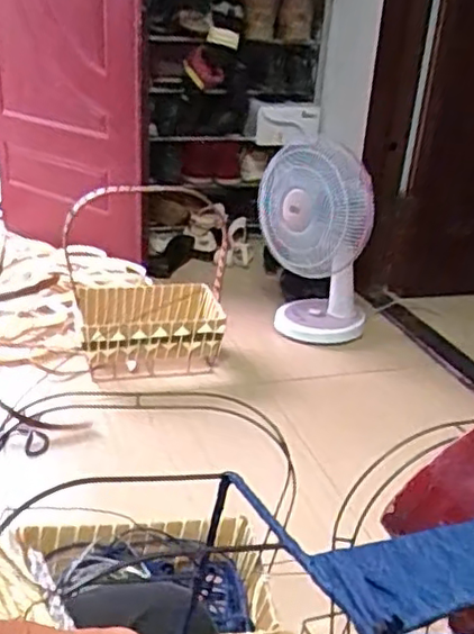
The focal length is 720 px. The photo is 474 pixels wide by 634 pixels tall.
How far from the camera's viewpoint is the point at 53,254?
2.411m

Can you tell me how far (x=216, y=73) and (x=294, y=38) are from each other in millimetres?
257

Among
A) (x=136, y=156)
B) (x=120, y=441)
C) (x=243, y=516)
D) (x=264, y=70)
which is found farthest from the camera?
(x=264, y=70)

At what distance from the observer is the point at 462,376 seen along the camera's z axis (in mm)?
1825

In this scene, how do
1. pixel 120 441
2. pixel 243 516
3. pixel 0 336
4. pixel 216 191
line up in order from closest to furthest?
1. pixel 243 516
2. pixel 120 441
3. pixel 0 336
4. pixel 216 191

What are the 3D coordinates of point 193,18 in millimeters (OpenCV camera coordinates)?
(-129, -866, 2266)

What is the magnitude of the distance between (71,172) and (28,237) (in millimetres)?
341

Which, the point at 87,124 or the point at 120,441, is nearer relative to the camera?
the point at 120,441

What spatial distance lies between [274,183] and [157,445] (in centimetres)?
75.4

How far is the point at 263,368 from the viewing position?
1.837 m

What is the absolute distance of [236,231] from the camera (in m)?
2.632

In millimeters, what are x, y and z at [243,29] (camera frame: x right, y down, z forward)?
(17, -841, 2288)

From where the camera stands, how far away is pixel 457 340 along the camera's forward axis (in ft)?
6.771

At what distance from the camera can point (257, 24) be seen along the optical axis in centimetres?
227.1

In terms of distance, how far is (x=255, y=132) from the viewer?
242.9cm

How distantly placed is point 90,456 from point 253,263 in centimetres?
111.6

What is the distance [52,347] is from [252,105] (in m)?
1.051

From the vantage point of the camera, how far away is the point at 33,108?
7.753 ft

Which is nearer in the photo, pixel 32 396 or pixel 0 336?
pixel 32 396

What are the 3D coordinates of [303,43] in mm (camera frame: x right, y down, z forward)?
(201, -818, 2333)

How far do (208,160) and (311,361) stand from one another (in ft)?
3.305

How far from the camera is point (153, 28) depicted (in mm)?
2384
